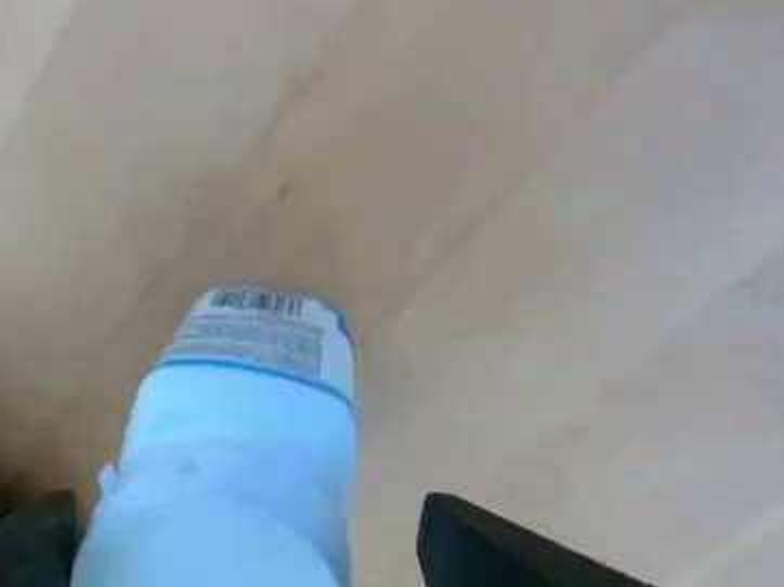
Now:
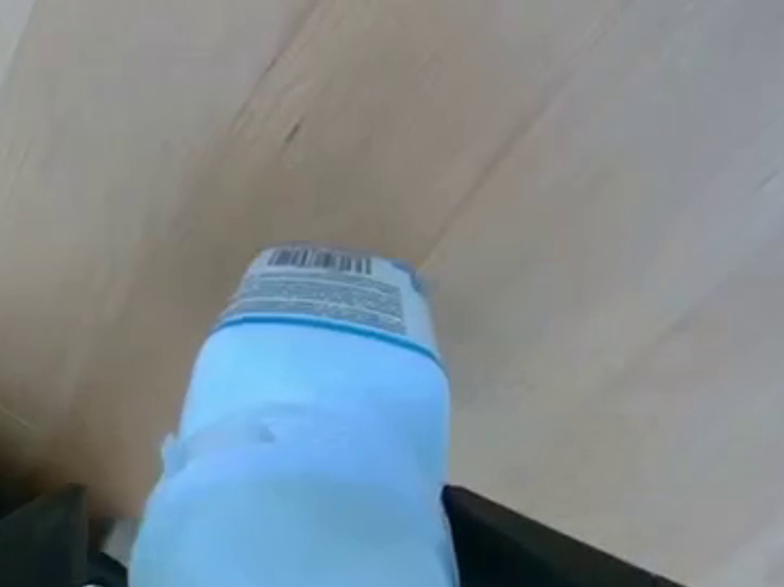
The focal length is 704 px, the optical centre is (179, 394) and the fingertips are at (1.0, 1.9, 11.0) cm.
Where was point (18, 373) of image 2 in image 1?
[5, 386]
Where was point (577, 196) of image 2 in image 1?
[545, 255]
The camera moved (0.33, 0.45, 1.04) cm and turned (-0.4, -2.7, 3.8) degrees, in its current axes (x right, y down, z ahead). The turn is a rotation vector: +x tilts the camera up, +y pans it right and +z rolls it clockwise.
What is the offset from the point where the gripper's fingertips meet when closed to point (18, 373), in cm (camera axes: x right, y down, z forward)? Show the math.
Same point in image 1: (5, 386)
Lens distortion: small
Corrected for the turn = (5, 386) rotated by (0.4, 2.7, -3.8) degrees = (39, 392)
Parallax in x = 39 - 18 = 21 px
Pixels from centre = 39 - 179 = -140 px
Depth = (focal length * move right - pixels from centre * move ahead) / parallax = (704 * 0.33 - (-140) * 1.04) / 21 = (232.32 - (-145.6)) / 21 = 377.92 / 21 = 18.0 cm
Right of the camera = (x - centre x) * depth / focal length = (18 - 179) * 18.0 / 704 = -4.1 cm
Down from the camera = (y - centre y) * depth / focal length = (373 - 394) * 18.0 / 704 = -0.5 cm
From the fingertips = (right, down, depth) - fingertips = (-4.1, -0.5, 18.0) - (1.0, 1.9, 11.0) = (-5.1, -2.4, 7.0) cm
Between the fingers? no
